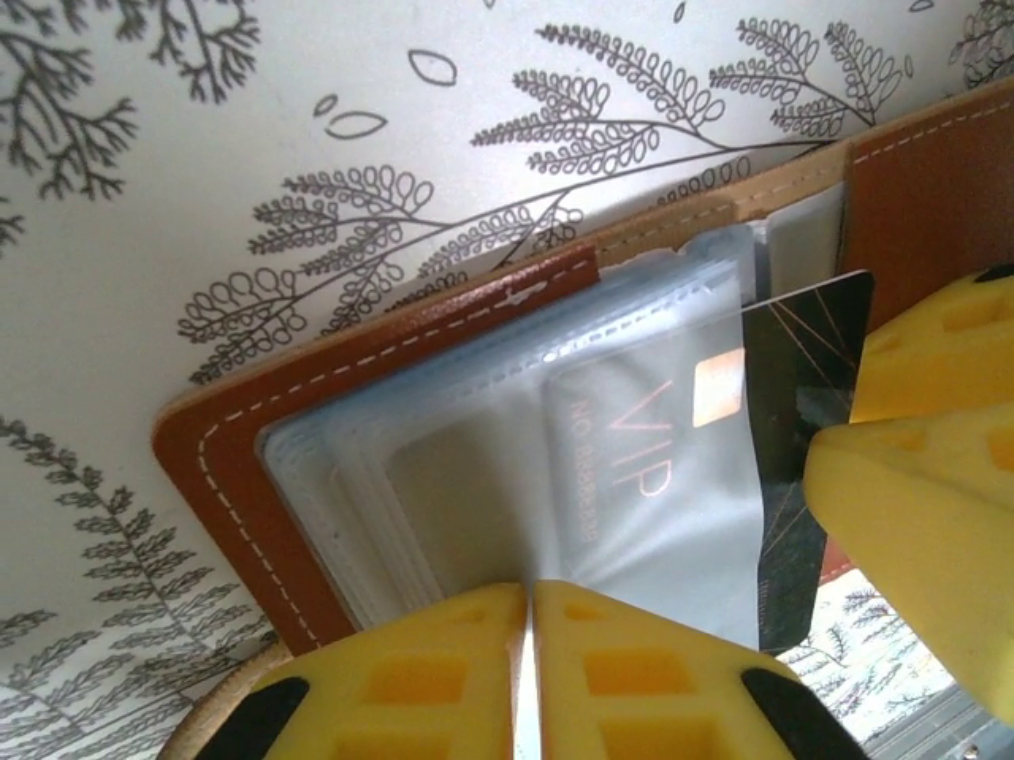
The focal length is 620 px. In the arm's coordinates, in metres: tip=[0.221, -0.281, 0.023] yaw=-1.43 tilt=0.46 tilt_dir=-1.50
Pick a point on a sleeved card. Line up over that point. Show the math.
Sleeved card: pixel (634, 459)
Spot straight below the gripper: (492, 558)
Error right in the image ≈ 0.017 m
Error up in the image ≈ 0.023 m
Image right, in the arm's axes = (cos(yaw), sin(yaw)) = (cos(-1.43), sin(-1.43)) = (0.140, -0.990)
Image up, in the arm's axes = (-sin(yaw), cos(yaw)) = (0.990, 0.140)
Move = error right * image right + error up * image up = 0.017 * (0.140, -0.990) + 0.023 * (0.990, 0.140) = (0.025, -0.014) m
Goal = tip + move = (0.221, -0.281) + (0.025, -0.014) = (0.246, -0.295) m
Length of the move = sqrt(0.025^2 + (-0.014)^2) = 0.029 m
Lined up to begin with (within 0.02 m)? 0.029 >= 0.02, so no
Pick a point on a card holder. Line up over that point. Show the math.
Card holder: pixel (238, 475)
Spot straight below the gripper: (492, 558)
Error right in the image ≈ -0.034 m
Error up in the image ≈ 0.030 m
Image right, in the arm's axes = (cos(yaw), sin(yaw)) = (cos(-1.43), sin(-1.43)) = (0.140, -0.990)
Image up, in the arm's axes = (-sin(yaw), cos(yaw)) = (0.990, 0.140)
Move = error right * image right + error up * image up = -0.034 * (0.140, -0.990) + 0.030 * (0.990, 0.140) = (0.025, 0.038) m
Goal = tip + move = (0.221, -0.281) + (0.025, 0.038) = (0.246, -0.243) m
Length of the move = sqrt(0.025^2 + 0.038^2) = 0.045 m
Lined up to begin with (within 0.02 m)? 0.045 >= 0.02, so no
